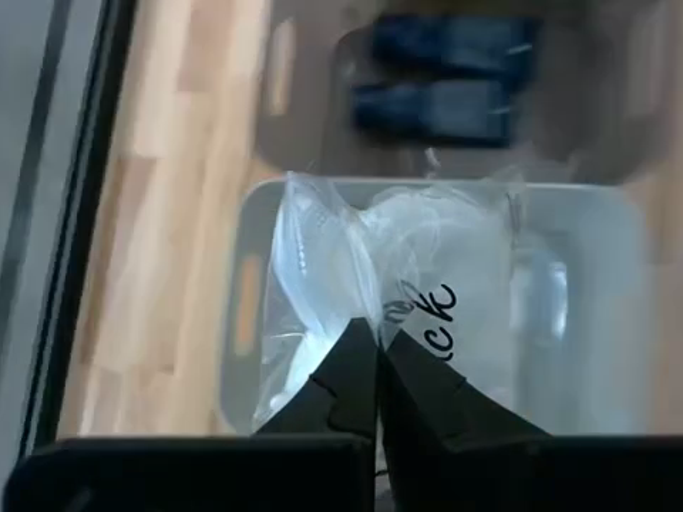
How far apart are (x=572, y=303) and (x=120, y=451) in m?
0.287

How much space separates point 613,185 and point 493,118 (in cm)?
8.2

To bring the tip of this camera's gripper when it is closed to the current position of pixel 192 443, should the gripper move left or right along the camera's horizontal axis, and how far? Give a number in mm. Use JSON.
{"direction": "left", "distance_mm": 19}

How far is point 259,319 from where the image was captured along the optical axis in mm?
277

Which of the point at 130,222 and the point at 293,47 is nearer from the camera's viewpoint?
the point at 293,47

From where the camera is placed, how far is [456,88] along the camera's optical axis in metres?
0.290

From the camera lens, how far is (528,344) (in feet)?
0.916

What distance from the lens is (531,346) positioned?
0.279 meters

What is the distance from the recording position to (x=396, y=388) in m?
0.080

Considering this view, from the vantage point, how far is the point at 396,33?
11.49 inches

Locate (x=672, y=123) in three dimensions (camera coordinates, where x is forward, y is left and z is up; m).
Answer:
(0.273, -0.194, 0.078)

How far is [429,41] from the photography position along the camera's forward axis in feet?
0.954

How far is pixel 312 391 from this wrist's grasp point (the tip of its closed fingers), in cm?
4.2

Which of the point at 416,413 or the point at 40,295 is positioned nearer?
the point at 416,413

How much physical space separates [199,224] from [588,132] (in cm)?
27.2

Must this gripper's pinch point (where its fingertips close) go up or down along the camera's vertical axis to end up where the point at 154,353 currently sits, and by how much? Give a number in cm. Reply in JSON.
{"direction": "down", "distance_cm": 5.4}

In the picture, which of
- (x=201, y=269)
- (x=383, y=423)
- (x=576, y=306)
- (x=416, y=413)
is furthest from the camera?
(x=201, y=269)

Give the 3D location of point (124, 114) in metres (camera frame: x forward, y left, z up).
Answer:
(0.378, 0.181, 0.118)

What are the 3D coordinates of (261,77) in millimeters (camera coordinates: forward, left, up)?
(259, 46, 101)

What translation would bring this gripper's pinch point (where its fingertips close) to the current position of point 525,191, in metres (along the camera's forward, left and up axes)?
(0.107, -0.078, 0.050)

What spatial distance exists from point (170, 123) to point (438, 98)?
8.36 inches

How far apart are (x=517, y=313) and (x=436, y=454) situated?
24.1 cm

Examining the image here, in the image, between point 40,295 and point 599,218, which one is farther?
point 40,295

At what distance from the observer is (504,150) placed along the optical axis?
0.295m

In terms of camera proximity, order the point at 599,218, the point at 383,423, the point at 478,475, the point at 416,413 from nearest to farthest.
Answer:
the point at 478,475, the point at 416,413, the point at 383,423, the point at 599,218

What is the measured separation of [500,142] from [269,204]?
5.87 inches

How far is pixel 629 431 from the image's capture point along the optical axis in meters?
0.261
